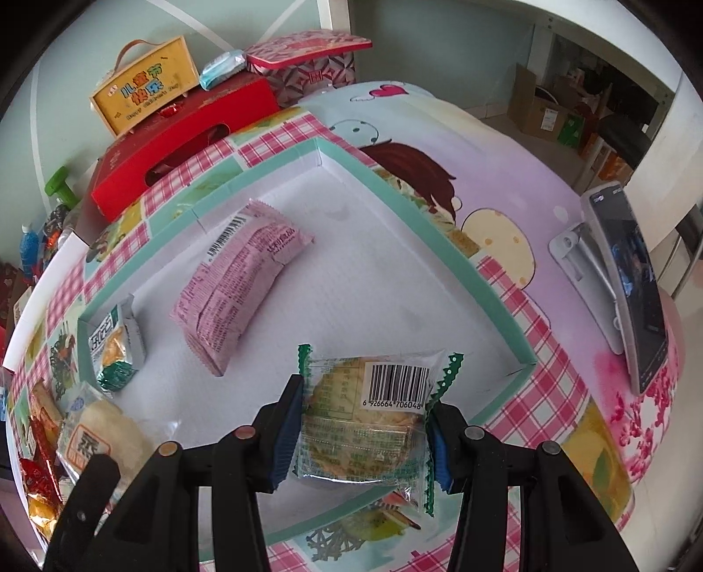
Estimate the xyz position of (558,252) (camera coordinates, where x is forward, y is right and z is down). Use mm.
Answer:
(171, 164, -47)

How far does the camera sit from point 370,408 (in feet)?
0.339

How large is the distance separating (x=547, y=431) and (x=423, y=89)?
16.81 inches

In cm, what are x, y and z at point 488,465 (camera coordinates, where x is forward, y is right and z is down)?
(6.1, 3.8, 4.4)

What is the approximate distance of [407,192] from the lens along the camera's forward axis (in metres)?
0.195

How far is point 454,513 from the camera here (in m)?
0.115

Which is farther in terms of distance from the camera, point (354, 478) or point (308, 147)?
point (308, 147)

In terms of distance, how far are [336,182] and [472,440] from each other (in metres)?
0.204

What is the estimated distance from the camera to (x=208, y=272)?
13.9cm

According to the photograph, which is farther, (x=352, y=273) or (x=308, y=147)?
(x=308, y=147)

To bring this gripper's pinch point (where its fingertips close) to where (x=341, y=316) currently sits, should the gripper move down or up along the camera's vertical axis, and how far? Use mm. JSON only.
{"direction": "up", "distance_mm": 33}

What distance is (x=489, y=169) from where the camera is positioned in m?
0.202

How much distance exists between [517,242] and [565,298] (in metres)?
0.056

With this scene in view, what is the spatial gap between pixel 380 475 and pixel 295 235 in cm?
13.3

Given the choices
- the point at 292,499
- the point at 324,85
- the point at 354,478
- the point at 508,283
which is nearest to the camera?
the point at 354,478

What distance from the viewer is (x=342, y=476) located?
0.093 m

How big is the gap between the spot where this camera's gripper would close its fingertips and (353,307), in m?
0.051

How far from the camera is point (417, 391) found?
0.103 m

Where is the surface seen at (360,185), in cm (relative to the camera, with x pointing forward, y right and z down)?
(18.7, 0.3, -9.3)

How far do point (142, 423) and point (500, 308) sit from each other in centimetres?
25.7

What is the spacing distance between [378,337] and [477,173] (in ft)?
0.567

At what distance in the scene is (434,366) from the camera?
107 millimetres

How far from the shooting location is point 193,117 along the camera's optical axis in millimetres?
273

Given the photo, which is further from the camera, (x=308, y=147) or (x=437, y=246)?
(x=308, y=147)

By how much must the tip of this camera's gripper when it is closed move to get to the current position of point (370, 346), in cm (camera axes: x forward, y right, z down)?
(2.4, 0.7, -1.6)

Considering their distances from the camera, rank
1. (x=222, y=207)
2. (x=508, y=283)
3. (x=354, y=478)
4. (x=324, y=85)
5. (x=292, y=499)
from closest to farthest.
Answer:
1. (x=354, y=478)
2. (x=292, y=499)
3. (x=508, y=283)
4. (x=222, y=207)
5. (x=324, y=85)

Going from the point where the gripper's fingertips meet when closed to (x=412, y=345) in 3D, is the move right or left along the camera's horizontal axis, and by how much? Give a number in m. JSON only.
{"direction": "right", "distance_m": 0.031}
